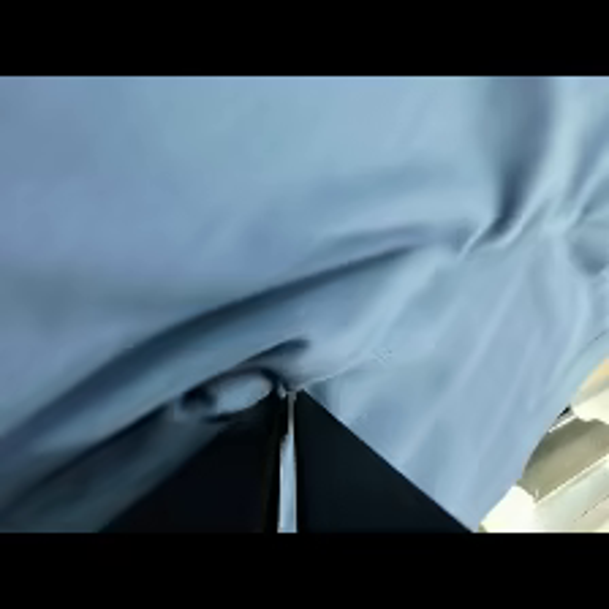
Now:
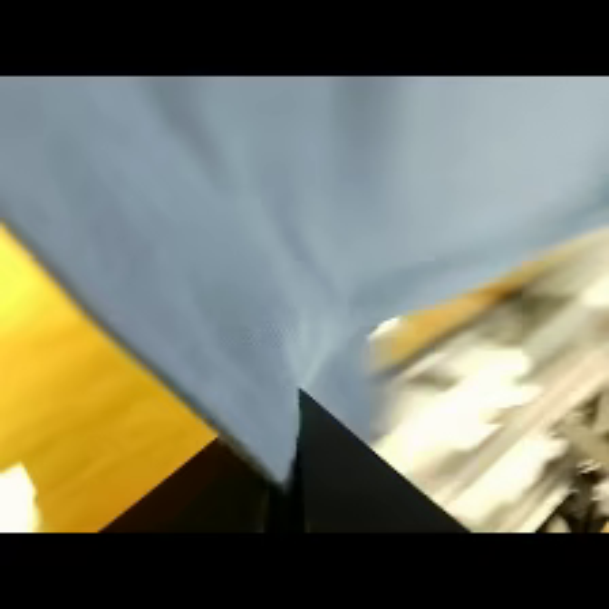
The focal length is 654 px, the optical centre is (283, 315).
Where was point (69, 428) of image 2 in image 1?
out of view
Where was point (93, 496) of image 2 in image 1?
out of view
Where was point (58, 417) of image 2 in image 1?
out of view
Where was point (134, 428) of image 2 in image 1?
out of view
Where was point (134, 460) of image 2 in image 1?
out of view
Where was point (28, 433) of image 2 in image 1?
out of view
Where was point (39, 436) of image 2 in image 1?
out of view
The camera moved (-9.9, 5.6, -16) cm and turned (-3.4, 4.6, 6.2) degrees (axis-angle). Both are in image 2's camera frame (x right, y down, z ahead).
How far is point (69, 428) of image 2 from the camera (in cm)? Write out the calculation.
In image 1: out of view, so can't triangulate
Depth by eye ≈ 23.4 cm
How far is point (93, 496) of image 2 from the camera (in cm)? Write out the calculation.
In image 1: out of view, so can't triangulate
Depth by eye ≈ 25.3 cm
